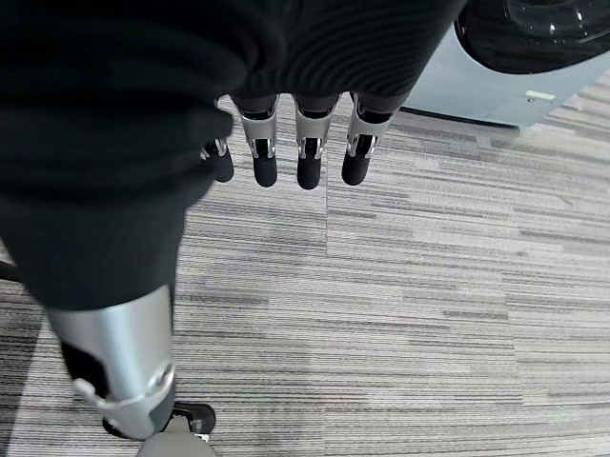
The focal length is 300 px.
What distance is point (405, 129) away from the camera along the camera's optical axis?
858 millimetres

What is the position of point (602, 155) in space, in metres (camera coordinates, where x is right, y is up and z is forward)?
(1.052, 0.289, 0.984)

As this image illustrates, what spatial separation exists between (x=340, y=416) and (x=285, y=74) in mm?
670

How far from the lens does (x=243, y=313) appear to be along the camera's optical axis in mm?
628

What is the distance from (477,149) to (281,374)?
0.836 metres

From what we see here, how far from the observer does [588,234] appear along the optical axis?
2.857 ft

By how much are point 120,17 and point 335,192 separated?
0.737 m

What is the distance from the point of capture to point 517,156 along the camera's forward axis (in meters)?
0.908

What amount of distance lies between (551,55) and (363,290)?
673 mm

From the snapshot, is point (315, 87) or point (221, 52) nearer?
point (221, 52)

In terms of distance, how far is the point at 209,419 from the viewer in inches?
21.74

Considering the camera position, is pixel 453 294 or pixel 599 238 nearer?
pixel 453 294

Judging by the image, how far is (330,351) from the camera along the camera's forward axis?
63.8 cm

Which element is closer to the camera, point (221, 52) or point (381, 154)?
point (221, 52)

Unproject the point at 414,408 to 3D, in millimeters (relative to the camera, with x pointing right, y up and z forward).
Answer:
(266, -353, 635)

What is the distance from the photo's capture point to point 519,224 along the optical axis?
0.835 meters

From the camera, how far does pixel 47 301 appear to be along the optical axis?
39 mm
